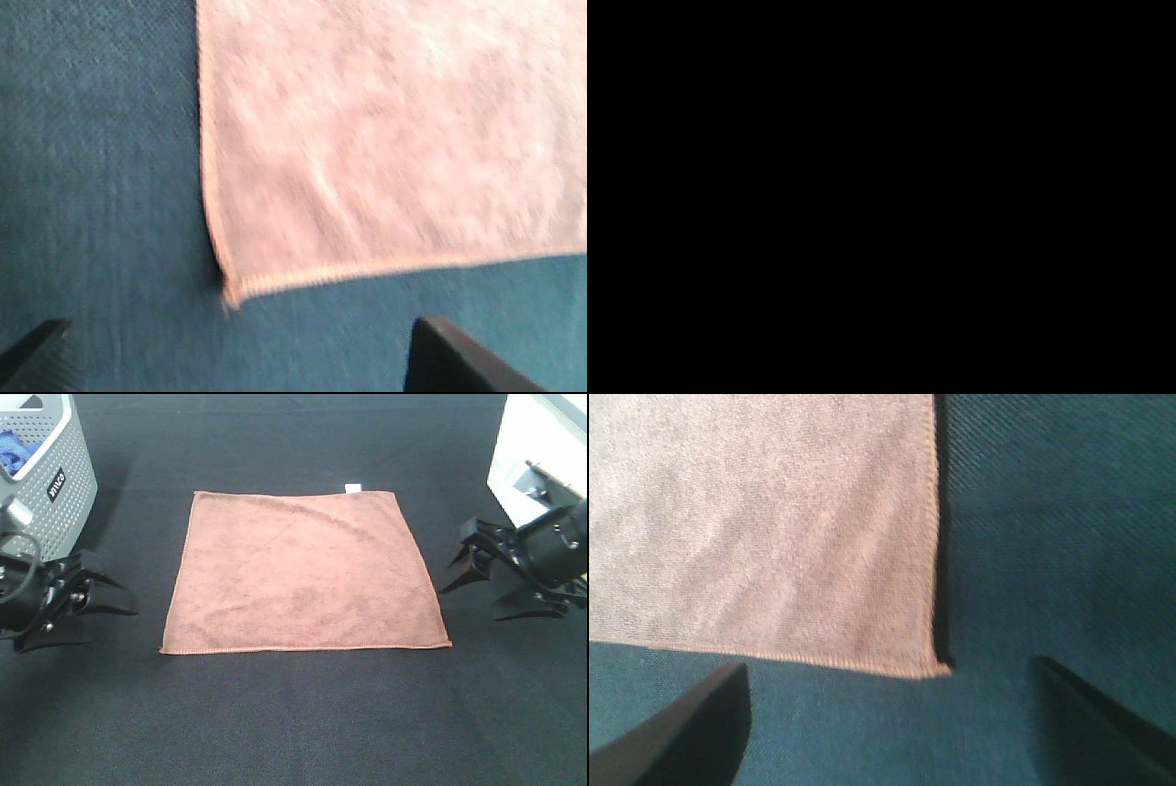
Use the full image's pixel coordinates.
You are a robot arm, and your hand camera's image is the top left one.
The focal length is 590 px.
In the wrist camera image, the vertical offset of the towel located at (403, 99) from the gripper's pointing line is 1 inch up.
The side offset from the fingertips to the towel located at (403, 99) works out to 3 inches to the right.
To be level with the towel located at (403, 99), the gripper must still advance 6 inches.
